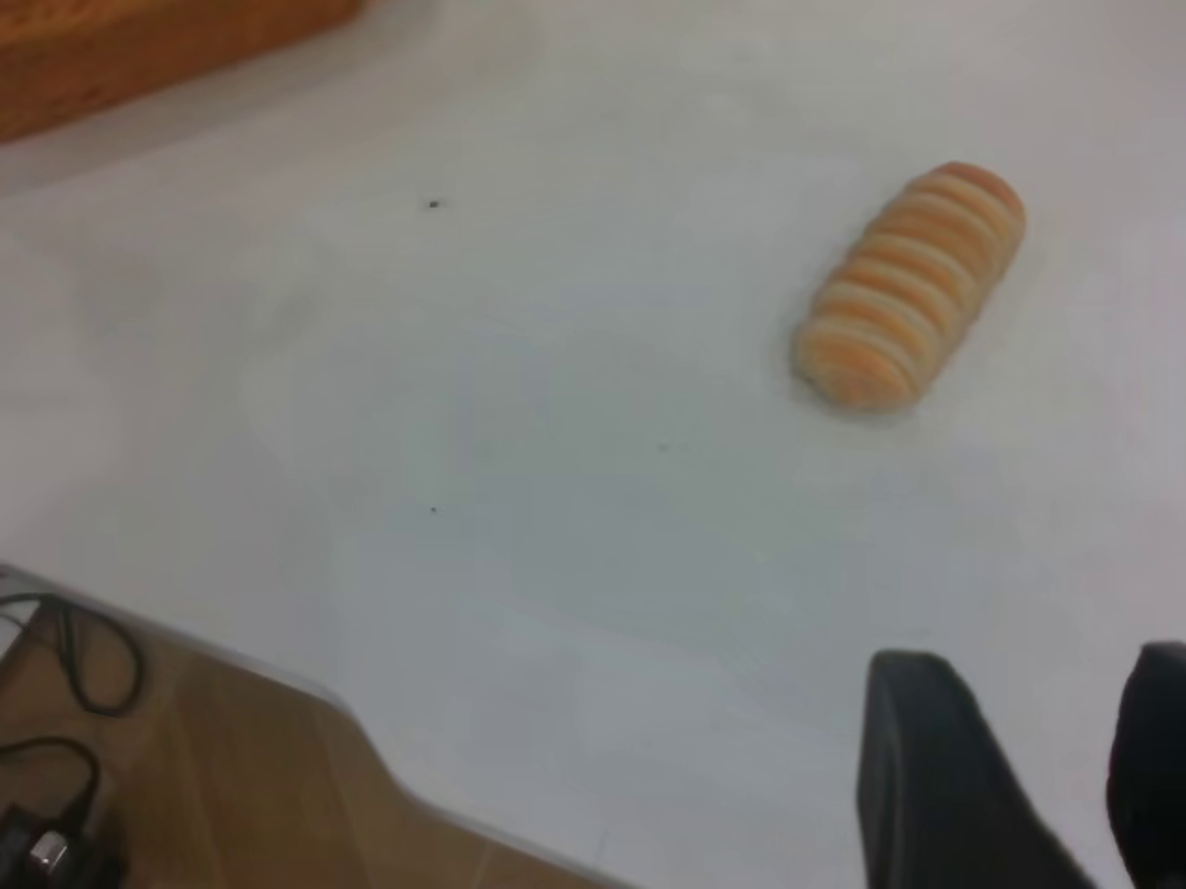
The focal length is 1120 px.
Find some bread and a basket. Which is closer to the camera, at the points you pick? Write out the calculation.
Bread: at (912, 287), depth ≈ 48.8 cm
Basket: at (112, 58), depth ≈ 55.4 cm
Depths: 48.8 < 55.4
Answer: bread
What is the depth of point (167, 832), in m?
1.260
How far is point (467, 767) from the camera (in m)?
0.420
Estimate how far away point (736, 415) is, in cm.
49.8
